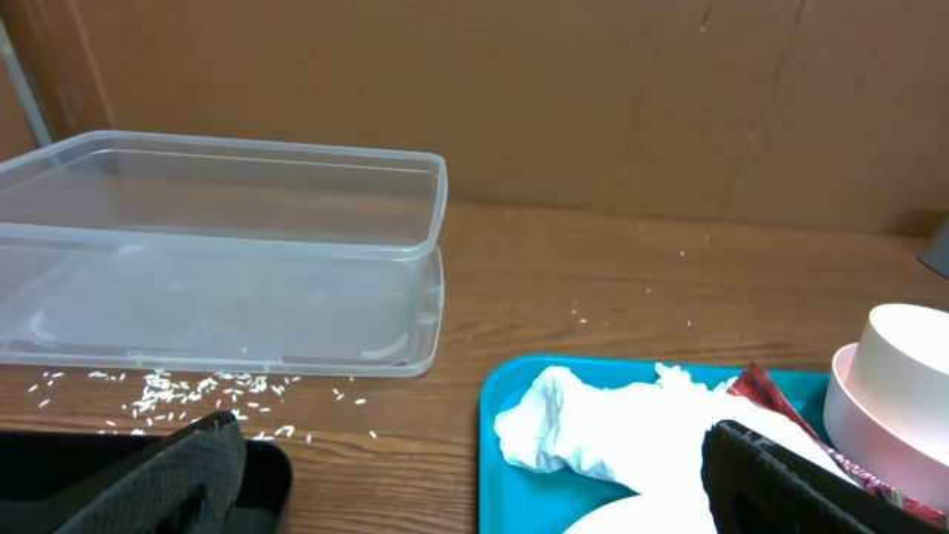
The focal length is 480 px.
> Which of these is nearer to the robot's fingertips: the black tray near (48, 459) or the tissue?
the tissue
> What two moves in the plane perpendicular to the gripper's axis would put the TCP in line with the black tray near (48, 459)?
left 21.3 cm / down 11.7 cm
